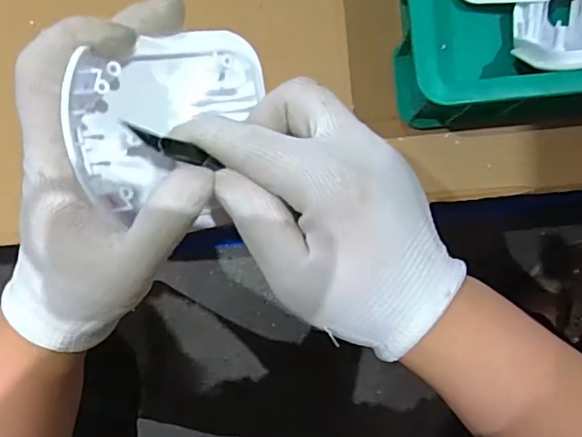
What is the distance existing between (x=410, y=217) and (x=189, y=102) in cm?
11.5

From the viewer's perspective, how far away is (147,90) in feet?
0.815

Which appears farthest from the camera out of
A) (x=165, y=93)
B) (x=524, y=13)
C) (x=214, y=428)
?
(x=214, y=428)

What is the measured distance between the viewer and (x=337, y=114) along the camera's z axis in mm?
228

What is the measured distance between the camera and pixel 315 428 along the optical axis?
2.460ft

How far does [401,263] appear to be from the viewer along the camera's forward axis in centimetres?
21.6

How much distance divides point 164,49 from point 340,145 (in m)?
0.095

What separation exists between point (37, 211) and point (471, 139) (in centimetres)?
29.4

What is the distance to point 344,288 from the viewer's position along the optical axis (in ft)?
0.691

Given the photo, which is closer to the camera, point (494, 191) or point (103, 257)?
point (103, 257)

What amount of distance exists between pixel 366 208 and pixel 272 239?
41 mm

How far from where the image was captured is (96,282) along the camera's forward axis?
0.724 ft

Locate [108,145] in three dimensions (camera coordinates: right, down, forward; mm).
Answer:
(-81, -31, 241)

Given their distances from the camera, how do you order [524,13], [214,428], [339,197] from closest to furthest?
1. [339,197]
2. [524,13]
3. [214,428]

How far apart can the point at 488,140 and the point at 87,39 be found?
283mm

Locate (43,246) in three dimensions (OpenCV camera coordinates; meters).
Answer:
(-0.104, 0.013, 0.225)

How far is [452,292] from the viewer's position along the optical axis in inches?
8.78

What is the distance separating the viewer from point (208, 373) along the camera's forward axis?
2.494 ft

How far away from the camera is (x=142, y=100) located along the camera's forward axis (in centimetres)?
24.8

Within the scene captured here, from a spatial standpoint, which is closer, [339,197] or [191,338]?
[339,197]

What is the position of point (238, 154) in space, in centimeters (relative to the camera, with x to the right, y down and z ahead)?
(-2.1, -2.5, 22.1)

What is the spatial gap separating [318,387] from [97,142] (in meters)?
0.589

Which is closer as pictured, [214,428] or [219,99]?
[219,99]
